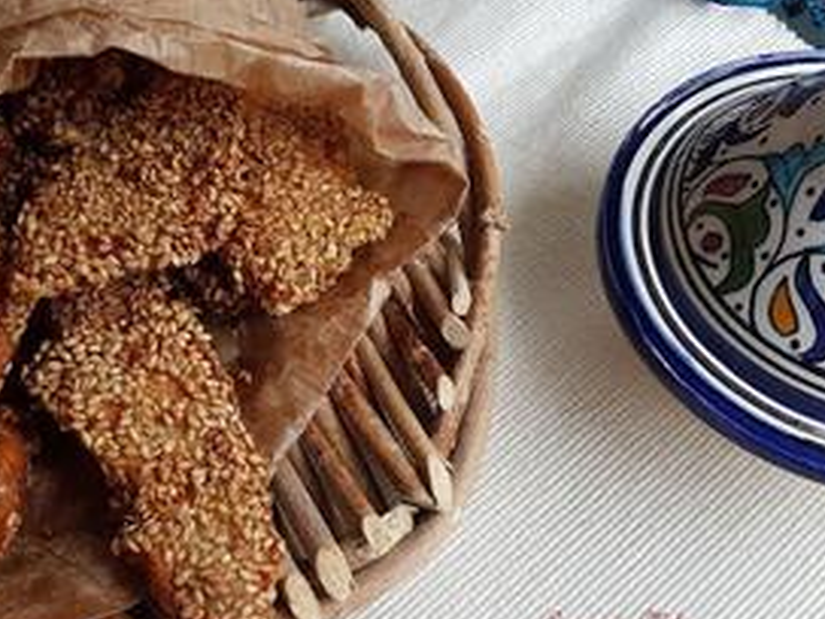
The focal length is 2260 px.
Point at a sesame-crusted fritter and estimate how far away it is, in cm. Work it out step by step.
Pixel: (201, 198)
Edges: (25, 207), (380, 195)
Span in pixels = √((380 − 25)² + (207 − 195)²) = 355 px
Real span ≈ 9.0 cm
Depth = focal length × real span ÷ span in pixels = 2260 × 9.0 ÷ 355 = 57.3 cm
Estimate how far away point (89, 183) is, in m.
0.569
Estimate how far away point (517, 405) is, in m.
0.625
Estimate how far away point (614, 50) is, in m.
0.702
